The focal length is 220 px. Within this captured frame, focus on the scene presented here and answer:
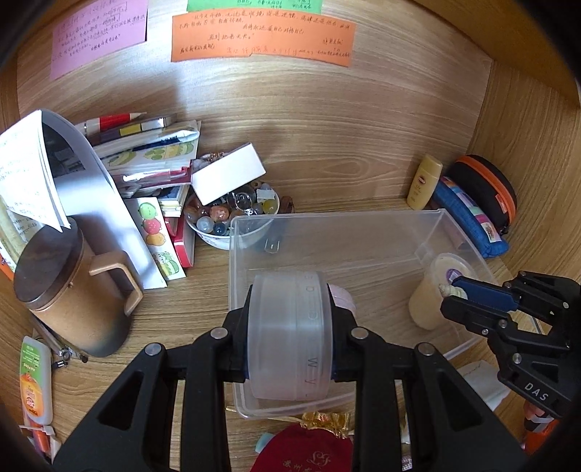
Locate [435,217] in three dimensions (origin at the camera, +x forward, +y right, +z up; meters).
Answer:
(0.239, 0.183, 0.022)

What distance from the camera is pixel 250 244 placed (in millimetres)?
231

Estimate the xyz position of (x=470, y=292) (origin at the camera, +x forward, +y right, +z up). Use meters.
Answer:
(0.119, 0.132, -0.042)

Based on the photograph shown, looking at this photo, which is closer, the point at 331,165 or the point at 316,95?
the point at 316,95

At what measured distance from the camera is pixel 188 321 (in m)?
0.193

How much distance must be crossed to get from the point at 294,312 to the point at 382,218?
183 mm

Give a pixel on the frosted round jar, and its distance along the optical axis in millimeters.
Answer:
[289, 338], 69 millimeters

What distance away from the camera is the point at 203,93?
0.653 feet

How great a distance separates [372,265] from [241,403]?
22.0cm

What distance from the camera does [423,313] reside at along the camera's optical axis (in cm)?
18.7

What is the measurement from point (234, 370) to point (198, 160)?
0.211 m

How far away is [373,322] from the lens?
0.208 meters

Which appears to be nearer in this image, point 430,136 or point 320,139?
point 320,139

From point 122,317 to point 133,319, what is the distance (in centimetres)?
2.5

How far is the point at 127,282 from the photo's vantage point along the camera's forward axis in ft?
0.563

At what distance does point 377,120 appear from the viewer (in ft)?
0.901

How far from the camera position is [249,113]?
0.762 ft

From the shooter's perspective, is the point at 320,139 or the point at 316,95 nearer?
the point at 316,95
